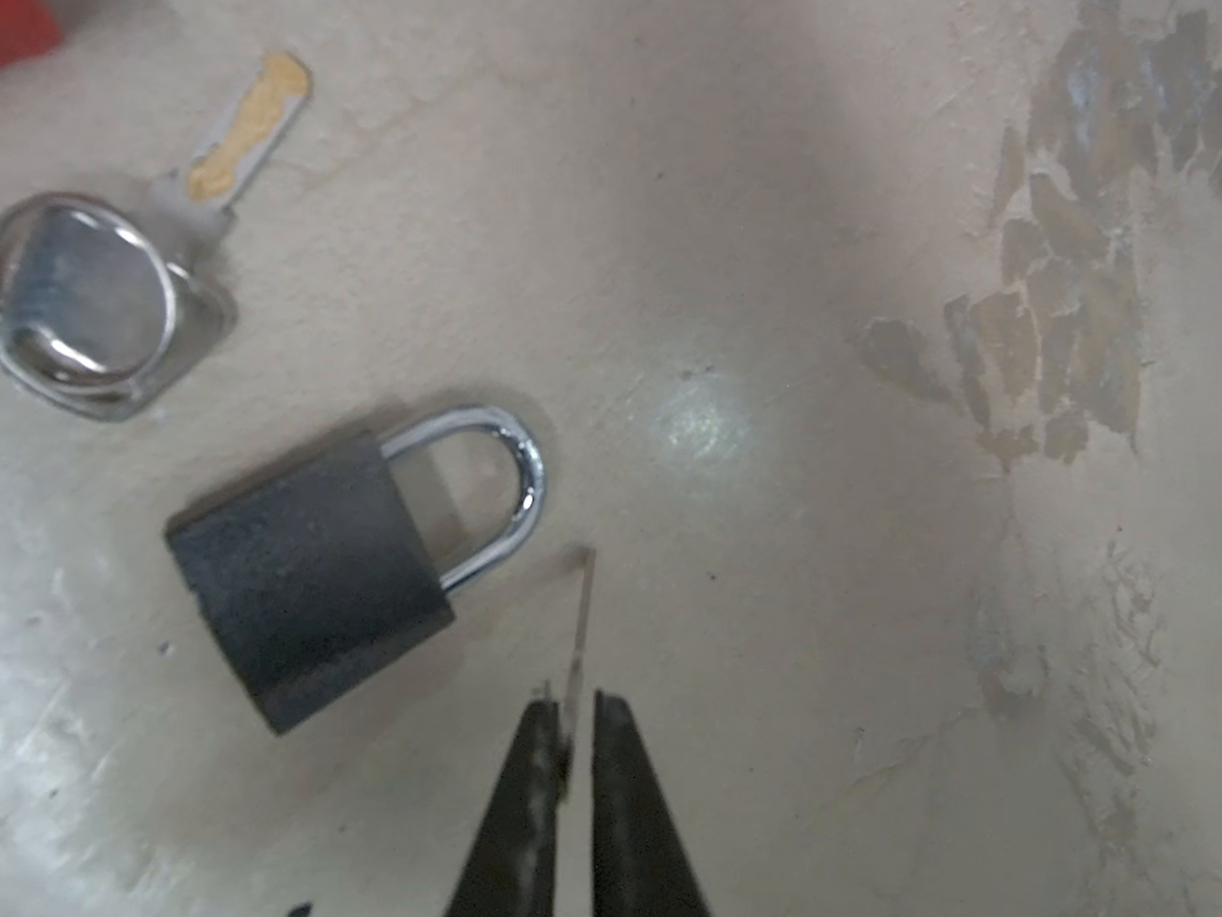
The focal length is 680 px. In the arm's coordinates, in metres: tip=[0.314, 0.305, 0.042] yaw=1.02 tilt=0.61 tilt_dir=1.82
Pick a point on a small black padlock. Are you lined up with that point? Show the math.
Small black padlock: pixel (312, 573)
Spot straight below the gripper: (506, 667)
Offset right in the picture ≈ -0.031 m
Offset up in the picture ≈ 0.024 m
Picture right, in the arm's axes = (cos(yaw), sin(yaw)) = (cos(1.02), sin(1.02)) = (0.523, 0.852)
Picture up, in the arm's axes = (-sin(yaw), cos(yaw)) = (-0.852, 0.523)
Move = offset right · picture right + offset up · picture up = -0.031 · (0.523, 0.852) + 0.024 · (-0.852, 0.523) = (-0.037, -0.014) m
Goal = tip + move = (0.314, 0.305) + (-0.037, -0.014) = (0.277, 0.291) m
Length of the move = √((-0.037)² + (-0.014)²) = 0.040 m
Lined up (within 0.02 m)? 0.040 ≥ 0.02, so no
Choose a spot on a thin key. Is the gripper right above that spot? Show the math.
Thin key: pixel (579, 623)
Spot straight below the gripper: (506, 667)
Offset right in the picture ≈ 0.015 m
Offset up in the picture ≈ 0.004 m
Picture right, in the arm's axes = (cos(yaw), sin(yaw)) = (cos(1.02), sin(1.02)) = (0.523, 0.852)
Picture up, in the arm's axes = (-sin(yaw), cos(yaw)) = (-0.852, 0.523)
Move = offset right · picture right + offset up · picture up = 0.015 · (0.523, 0.852) + 0.004 · (-0.852, 0.523) = (0.004, 0.015) m
Goal = tip + move = (0.314, 0.305) + (0.004, 0.015) = (0.318, 0.320) m
Length of the move = √(0.004² + 0.015²) = 0.016 m
Lined up (within 0.02 m)? 0.016 < 0.02, so yes
